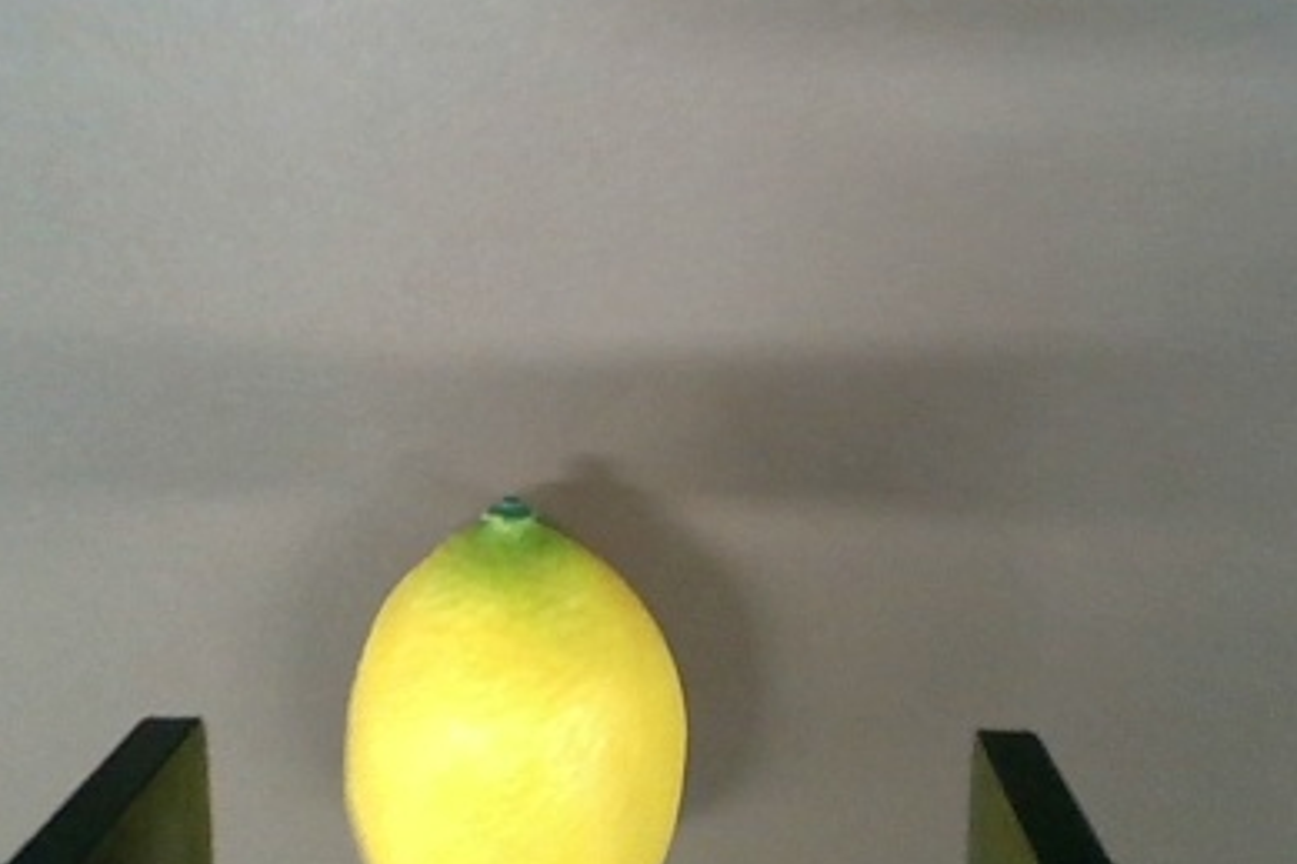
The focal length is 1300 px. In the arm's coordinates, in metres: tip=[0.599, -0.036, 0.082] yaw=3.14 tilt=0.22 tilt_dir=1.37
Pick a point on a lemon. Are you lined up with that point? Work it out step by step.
Lemon: at (515, 742)
Spot straight below the gripper: (617, 637)
Gap right in the image ~ -0.014 m
Gap up in the image ~ -0.009 m
Image right, in the arm's axes = (cos(yaw), sin(yaw)) = (cos(3.14), sin(3.14)) = (-1.000, 0.002)
Image up, in the arm's axes = (-sin(yaw), cos(yaw)) = (-0.002, -1.000)
Move = gap right * image right + gap up * image up = -0.014 * (-1.000, 0.002) + (-0.009) * (-0.002, -1.000) = (0.014, 0.009) m
Target = tip + move = (0.599, -0.036) + (0.014, 0.009) = (0.613, -0.027) m
Length of the move = sqrt(0.014**2 + 0.009**2) = 0.017 m
Lined up (within 0.02 m)? 0.017 < 0.02, so yes
